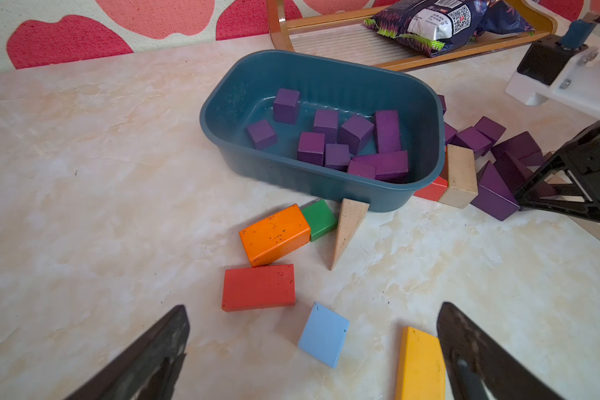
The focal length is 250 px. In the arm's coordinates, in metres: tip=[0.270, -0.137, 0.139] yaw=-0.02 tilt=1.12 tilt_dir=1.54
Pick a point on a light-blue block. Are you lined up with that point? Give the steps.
Light-blue block: at (322, 338)
Where the gripper would land if lowered straight down: (306, 341)
Offset right in the image ≈ 0.012 m
Offset up in the image ≈ 0.002 m
Image right, in the arm's axes = (cos(yaw), sin(yaw)) = (cos(-0.02), sin(-0.02)) = (1.000, -0.020)
Image up, in the arm's axes = (-sin(yaw), cos(yaw)) = (0.020, 1.000)
Move = offset right · image right + offset up · image up = 0.012 · (1.000, -0.020) + 0.002 · (0.020, 1.000) = (0.012, 0.002) m
New position = tip + move = (0.270, -0.137) + (0.012, 0.002) = (0.282, -0.135) m
Length of the move = √(0.012² + 0.002²) = 0.012 m
Lined up (within 0.02 m)? 0.012 < 0.02, so yes
